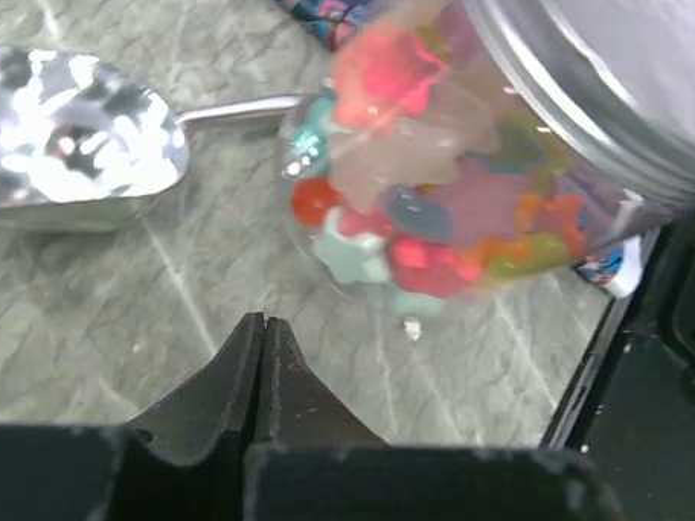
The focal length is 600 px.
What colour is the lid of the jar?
Silver grey
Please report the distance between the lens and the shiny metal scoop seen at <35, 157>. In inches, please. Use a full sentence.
The shiny metal scoop seen at <35, 157> sits 6.3 inches from the camera.
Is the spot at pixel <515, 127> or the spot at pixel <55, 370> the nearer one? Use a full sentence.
Of the spot at pixel <515, 127> and the spot at pixel <55, 370>, the camera is closer to the spot at pixel <515, 127>.
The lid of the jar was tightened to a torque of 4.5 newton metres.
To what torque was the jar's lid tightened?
The jar's lid was tightened to 4.5 newton metres.
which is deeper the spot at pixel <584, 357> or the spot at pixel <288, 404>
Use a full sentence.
Of the pair the spot at pixel <584, 357> and the spot at pixel <288, 404>, the one farther out is the spot at pixel <584, 357>.
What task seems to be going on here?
A jar of small colourful pieces seems to be being moved or tipped above the surface, near a shiny metal utensil.
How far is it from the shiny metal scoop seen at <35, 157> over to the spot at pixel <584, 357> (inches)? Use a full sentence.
A string stretched from the shiny metal scoop seen at <35, 157> to the spot at pixel <584, 357> would measure 9.5 inches.
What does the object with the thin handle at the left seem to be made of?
It seems to be made of shiny metal.
